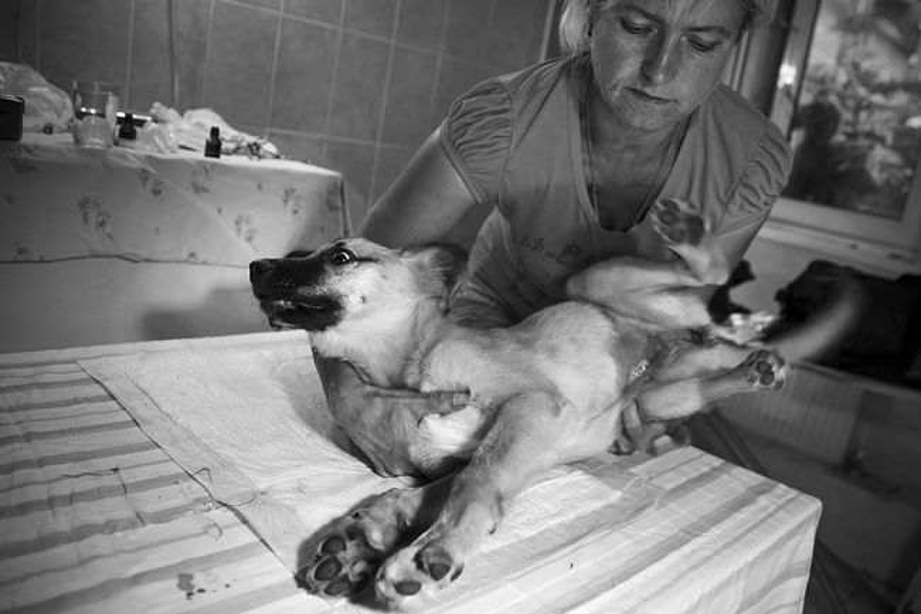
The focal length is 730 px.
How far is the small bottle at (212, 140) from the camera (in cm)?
267.2
